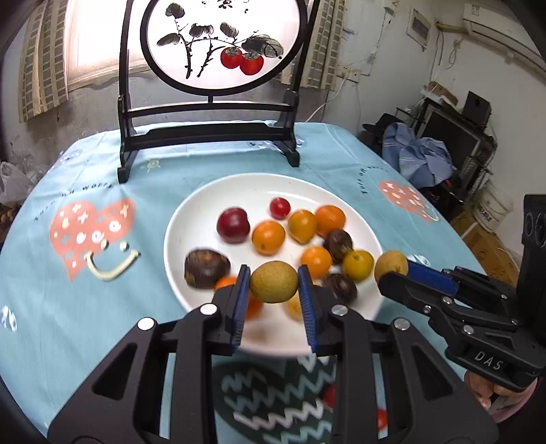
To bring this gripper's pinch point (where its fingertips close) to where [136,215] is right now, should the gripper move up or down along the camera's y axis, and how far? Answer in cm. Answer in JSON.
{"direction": "up", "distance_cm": 3.6}

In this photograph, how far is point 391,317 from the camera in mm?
202

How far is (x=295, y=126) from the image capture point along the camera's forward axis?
1.966ft

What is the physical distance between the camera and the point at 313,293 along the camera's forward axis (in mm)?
90

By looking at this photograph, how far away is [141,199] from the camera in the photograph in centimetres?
26.4

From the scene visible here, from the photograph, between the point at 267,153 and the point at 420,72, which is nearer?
the point at 267,153

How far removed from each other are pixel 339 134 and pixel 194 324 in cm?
65.9

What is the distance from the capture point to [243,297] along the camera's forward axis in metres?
0.09

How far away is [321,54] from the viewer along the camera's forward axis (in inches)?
28.14

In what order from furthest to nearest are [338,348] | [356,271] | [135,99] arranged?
[135,99], [356,271], [338,348]

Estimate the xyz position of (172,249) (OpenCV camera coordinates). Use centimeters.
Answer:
(-10.1, 3.4, 19.3)

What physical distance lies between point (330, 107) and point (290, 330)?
3.899ft

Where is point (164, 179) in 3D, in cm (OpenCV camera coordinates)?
(-17.8, -6.0, 31.0)

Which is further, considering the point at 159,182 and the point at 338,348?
the point at 159,182

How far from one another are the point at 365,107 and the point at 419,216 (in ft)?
3.56

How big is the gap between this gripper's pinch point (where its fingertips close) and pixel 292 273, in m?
0.02

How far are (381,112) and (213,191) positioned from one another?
138.2 centimetres

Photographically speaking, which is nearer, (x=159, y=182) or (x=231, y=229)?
(x=231, y=229)

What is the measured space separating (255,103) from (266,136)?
0.08 m

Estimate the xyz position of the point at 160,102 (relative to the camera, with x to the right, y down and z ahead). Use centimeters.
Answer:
(-52.4, -52.9, 76.8)

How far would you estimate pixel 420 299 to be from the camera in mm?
93

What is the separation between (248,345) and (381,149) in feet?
3.90

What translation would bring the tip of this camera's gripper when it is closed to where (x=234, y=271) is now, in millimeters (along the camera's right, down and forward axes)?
(-40, 23, 86)

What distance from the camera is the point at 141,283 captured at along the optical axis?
18.4 cm

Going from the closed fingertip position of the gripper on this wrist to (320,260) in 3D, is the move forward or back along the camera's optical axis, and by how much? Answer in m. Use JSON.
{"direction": "forward", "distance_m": 0.081}

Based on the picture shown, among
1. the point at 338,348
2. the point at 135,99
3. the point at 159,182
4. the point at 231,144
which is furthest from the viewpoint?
the point at 135,99

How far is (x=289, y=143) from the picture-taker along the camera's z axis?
1.411 ft
